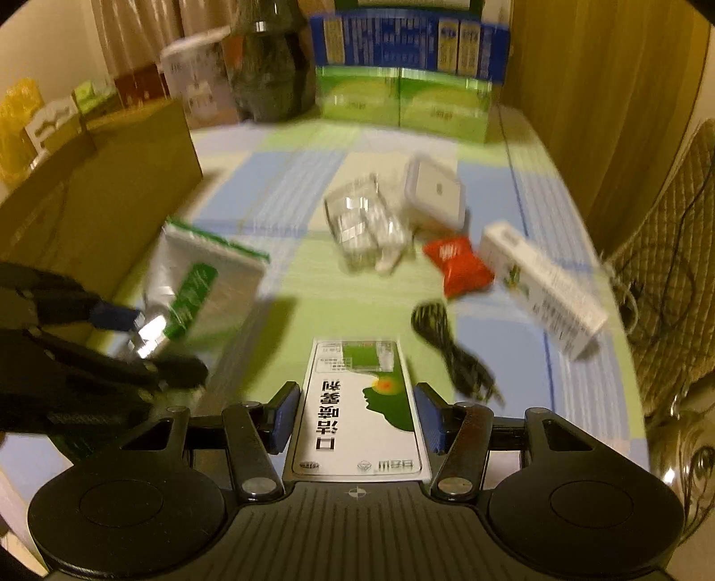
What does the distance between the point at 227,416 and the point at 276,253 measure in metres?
0.239

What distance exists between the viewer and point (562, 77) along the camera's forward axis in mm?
450

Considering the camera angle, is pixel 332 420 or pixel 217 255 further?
pixel 217 255

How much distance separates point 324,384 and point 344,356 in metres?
0.019

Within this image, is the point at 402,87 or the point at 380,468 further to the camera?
the point at 402,87

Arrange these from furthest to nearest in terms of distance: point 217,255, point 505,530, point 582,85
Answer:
1. point 582,85
2. point 217,255
3. point 505,530

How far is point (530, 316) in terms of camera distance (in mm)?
248

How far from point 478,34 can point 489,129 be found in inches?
7.24

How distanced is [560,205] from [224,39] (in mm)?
556

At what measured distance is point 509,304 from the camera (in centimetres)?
25.8

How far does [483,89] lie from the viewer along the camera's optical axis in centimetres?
35.6

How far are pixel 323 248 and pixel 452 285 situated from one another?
0.124m

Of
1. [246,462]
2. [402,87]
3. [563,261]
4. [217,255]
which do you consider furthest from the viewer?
[402,87]

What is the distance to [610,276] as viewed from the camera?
0.605 meters

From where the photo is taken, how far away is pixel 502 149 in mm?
419

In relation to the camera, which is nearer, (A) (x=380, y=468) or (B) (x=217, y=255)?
(A) (x=380, y=468)

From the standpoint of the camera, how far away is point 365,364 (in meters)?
0.146

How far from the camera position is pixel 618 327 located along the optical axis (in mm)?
235

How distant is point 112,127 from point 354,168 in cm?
36.9

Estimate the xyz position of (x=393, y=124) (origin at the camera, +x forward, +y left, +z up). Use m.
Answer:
(0.451, -0.056, 0.280)

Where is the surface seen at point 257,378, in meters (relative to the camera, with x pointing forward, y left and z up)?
(0.229, 0.071, -0.049)

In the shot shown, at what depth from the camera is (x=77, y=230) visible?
0.722 ft

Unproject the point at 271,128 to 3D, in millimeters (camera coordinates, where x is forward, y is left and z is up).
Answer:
(491, 143, 305)
